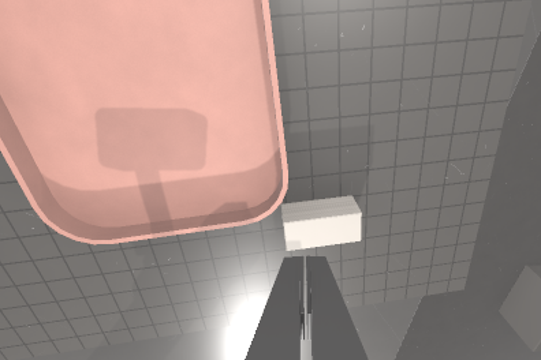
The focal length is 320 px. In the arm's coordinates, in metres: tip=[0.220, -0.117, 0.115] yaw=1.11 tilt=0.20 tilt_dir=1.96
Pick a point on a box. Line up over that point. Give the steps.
Box: pixel (321, 222)
Where the gripper would land: (282, 156)
Offset right in the picture ≈ 0.031 m
Offset up in the picture ≈ -0.058 m
Picture right, in the arm's axes = (cos(yaw), sin(yaw)) = (cos(1.11), sin(1.11)) = (0.445, 0.896)
Picture up, in the arm's axes = (-sin(yaw), cos(yaw)) = (-0.896, 0.445)
Move = offset right × picture right + offset up × picture up = 0.031 × (0.445, 0.896) + (-0.058) × (-0.896, 0.445) = (0.066, 0.002) m
Target = tip + move = (0.220, -0.117) + (0.066, 0.002) = (0.286, -0.115) m
Length of the move = √(0.066² + 0.002²) = 0.066 m
Lined up before moving (within 0.02 m)? 0.066 ≥ 0.02, so no
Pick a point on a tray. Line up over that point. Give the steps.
Tray: pixel (101, 32)
Where the gripper would land: (282, 156)
Offset right in the picture ≈ -0.114 m
Offset up in the picture ≈ 0.088 m
Picture right, in the arm's axes = (cos(yaw), sin(yaw)) = (cos(1.11), sin(1.11)) = (0.445, 0.896)
Picture up, in the arm's axes = (-sin(yaw), cos(yaw)) = (-0.896, 0.445)
Move = offset right × picture right + offset up × picture up = -0.114 × (0.445, 0.896) + 0.088 × (-0.896, 0.445) = (-0.130, -0.063) m
Target = tip + move = (0.220, -0.117) + (-0.130, -0.063) = (0.090, -0.180) m
Length of the move = √((-0.130)² + (-0.063)²) = 0.144 m
Lined up before moving (within 0.02 m)? 0.144 ≥ 0.02, so no
